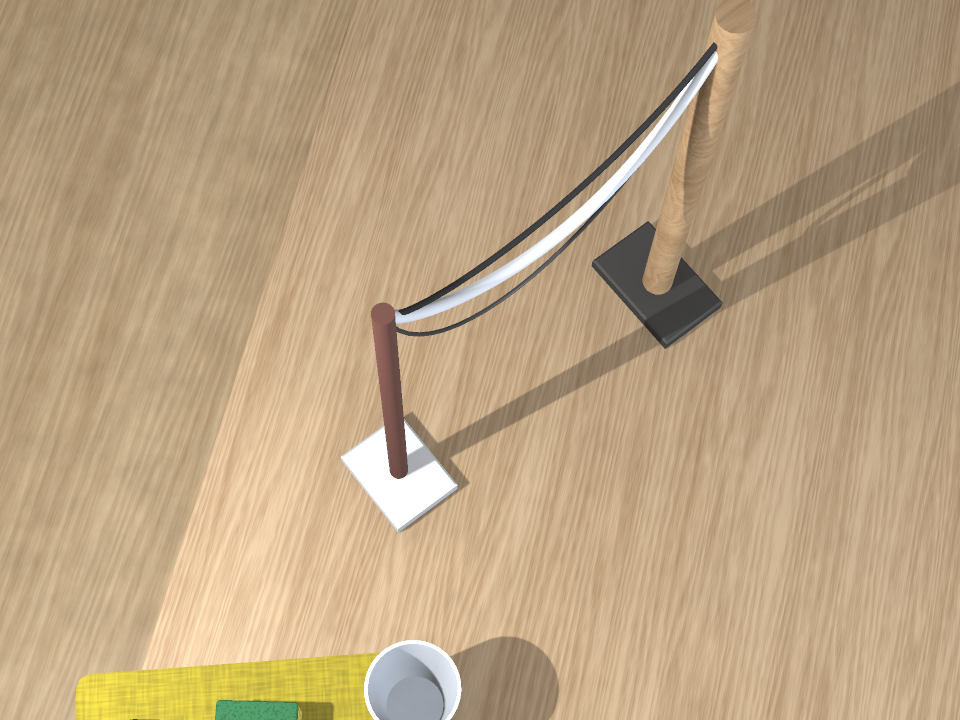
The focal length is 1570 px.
Q1. depth from camera for the point at (172, 215)
A1. 7.7 feet

Q2. Distance from the point at (258, 717) to the point at (457, 698)?
A2. 0.5 feet

Q3. How far does the camera sit from the point at (457, 698)?
A3. 4.0 feet

Q4. Along the optical axis, what's the offset from the point at (634, 169) to the point at (825, 520)?
A4. 0.8 feet

